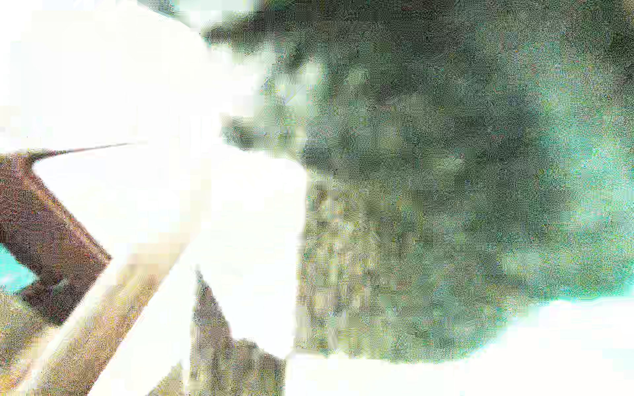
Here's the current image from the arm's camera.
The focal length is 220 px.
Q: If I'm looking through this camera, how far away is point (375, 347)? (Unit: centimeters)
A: Approximately 5.5 centimeters.
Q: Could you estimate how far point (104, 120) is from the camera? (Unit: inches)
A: Approximately 2.2 inches.
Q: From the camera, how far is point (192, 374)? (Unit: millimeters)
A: Approximately 52 millimeters.
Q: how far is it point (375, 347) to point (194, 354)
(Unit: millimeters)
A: Approximately 43 millimeters.
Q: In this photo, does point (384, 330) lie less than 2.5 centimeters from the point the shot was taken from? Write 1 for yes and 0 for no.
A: 0
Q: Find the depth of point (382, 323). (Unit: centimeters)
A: Approximately 5.5 centimeters.
